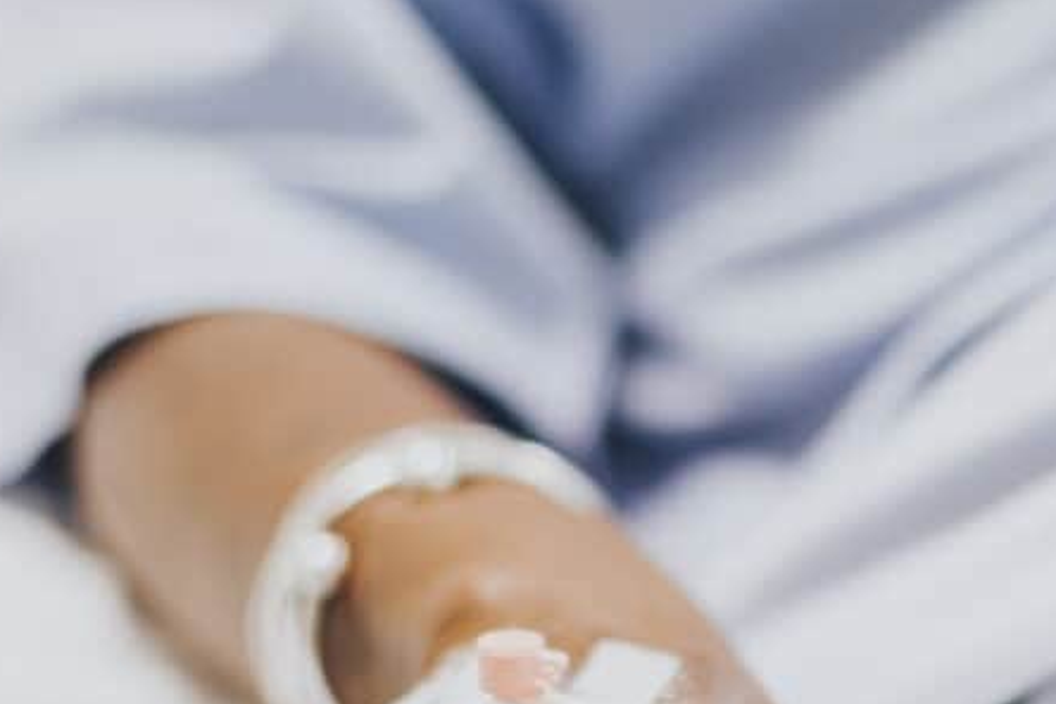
Operator: How far is point (957,48) away from the white plastic wristband at (327,552) (inches)? No need to be exact. Use a full sentence.
Robot: The straight-line distance between point (957,48) and the white plastic wristband at (327,552) is 9 inches.
Operator: How far is point (655,258) away from point (79,72) (inches)? No need to be exact. Tell me briefly.
Robot: The straight-line distance between point (655,258) and point (79,72) is 6 inches.
Operator: From this vantage point, how far off is point (957,48) (inches)? No need to be exact. Tell me briefly.
Robot: The camera is separated from point (957,48) by 27 inches.
Operator: Find the depth of the white plastic wristband. In inches, please. No need to be exact. Use a full sentence.
Robot: In camera coordinates, the white plastic wristband has a depth of 22 inches.
Operator: What is the distance between the camera and point (1026,193) (inches)? No need to be exact. Tell me briefly.
Robot: By my estimate, point (1026,193) is 26 inches from the camera.
